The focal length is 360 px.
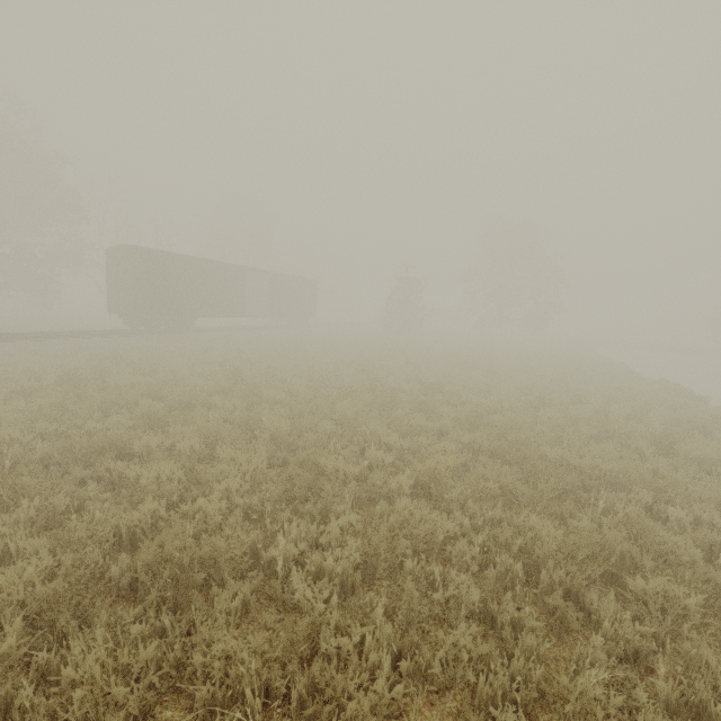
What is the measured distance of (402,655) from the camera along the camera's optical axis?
307 centimetres

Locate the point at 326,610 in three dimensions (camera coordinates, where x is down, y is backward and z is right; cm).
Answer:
(238, -344, -33)

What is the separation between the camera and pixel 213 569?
375 centimetres

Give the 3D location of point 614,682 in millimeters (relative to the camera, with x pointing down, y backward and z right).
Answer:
(2642, -2961, 2087)

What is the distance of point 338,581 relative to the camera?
376 cm

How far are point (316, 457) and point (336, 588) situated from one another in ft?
7.72

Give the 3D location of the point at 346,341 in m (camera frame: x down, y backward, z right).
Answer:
(-1.39, -26.88, -1.05)

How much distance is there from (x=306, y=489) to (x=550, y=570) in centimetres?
328

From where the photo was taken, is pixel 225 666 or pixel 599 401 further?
pixel 599 401

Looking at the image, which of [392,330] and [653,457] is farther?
[392,330]

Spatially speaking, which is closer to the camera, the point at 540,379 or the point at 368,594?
the point at 368,594

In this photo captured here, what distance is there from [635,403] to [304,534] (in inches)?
468

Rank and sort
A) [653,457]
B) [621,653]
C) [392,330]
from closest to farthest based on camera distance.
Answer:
[621,653], [653,457], [392,330]

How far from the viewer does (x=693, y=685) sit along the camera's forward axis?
2877 mm

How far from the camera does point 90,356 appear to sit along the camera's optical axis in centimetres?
1417

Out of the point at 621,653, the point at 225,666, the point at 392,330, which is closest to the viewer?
the point at 225,666

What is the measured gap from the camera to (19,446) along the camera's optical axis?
6.00 metres

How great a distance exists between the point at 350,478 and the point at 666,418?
11.1m

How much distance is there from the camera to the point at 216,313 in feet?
80.6

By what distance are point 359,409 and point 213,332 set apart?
62.1 feet

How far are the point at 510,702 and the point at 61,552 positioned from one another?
4.57 m

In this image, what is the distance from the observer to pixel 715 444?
8414 millimetres
